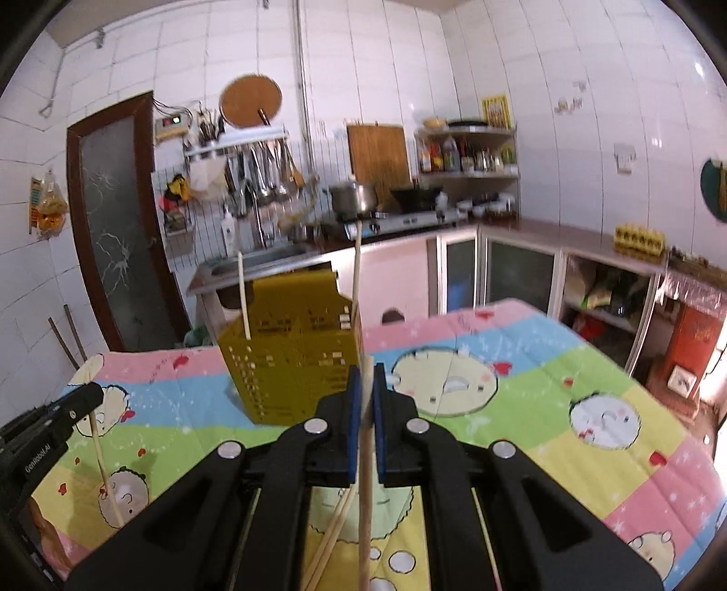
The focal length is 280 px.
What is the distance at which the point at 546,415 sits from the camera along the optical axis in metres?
0.252

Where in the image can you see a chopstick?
(365, 491)

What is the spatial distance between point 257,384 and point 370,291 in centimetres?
111.5

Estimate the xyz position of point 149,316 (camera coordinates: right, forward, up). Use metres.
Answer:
(-1.334, 1.355, -0.110)

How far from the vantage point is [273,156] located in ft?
4.553

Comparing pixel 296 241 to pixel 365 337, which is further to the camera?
pixel 296 241

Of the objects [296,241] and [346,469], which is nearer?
[346,469]

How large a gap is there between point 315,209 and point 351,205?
0.359 m

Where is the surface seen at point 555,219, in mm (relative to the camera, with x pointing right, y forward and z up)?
(1300, 1526, 535)

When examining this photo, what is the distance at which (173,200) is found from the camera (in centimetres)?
109.5

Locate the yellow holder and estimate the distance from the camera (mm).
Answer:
(291, 364), 276 mm

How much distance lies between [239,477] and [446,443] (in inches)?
2.31

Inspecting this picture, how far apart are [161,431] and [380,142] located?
189.9 cm

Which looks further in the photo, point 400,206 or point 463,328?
point 400,206

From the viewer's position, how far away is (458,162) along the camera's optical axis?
175.2 cm

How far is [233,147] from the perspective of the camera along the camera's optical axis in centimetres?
124.8

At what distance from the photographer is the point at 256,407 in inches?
12.07

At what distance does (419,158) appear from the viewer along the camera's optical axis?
185.4 cm

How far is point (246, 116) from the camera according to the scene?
4.111ft
